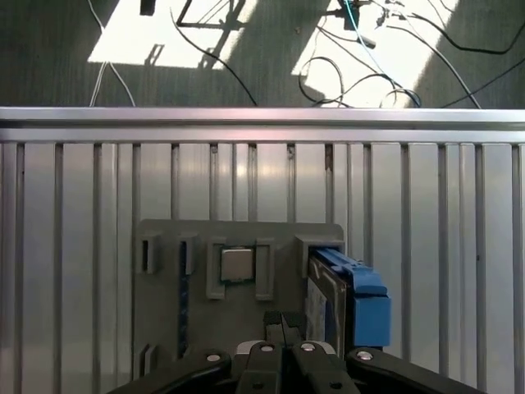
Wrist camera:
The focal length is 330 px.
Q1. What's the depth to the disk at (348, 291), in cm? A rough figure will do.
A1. 18 centimetres from the camera.

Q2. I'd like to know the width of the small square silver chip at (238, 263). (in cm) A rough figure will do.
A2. Roughly 3 centimetres.

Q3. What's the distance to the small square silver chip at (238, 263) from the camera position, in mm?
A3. 317 millimetres.

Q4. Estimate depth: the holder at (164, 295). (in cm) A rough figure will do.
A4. About 32 centimetres.

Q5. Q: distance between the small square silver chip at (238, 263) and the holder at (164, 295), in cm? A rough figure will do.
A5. Roughly 8 centimetres.

